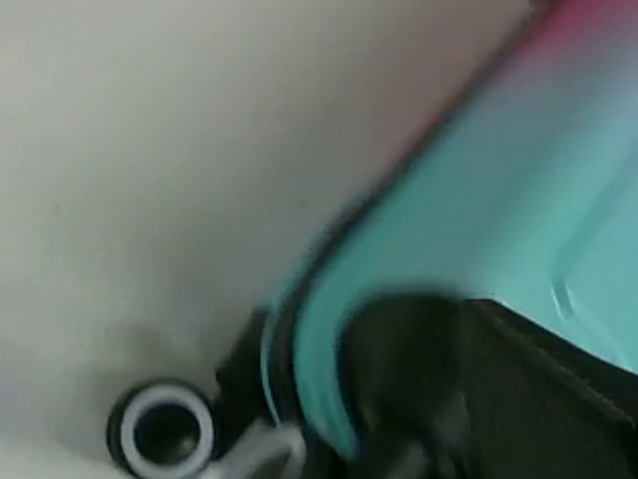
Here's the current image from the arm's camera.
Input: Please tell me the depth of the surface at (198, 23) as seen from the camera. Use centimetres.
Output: approx. 46.1 cm
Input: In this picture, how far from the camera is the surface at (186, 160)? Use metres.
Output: approx. 0.445 m
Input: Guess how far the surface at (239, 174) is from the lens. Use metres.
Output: approx. 0.456 m
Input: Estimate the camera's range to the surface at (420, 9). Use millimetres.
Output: approx. 523 mm
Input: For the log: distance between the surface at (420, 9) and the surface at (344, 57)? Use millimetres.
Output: approx. 69 mm
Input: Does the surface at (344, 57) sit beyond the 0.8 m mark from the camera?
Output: no
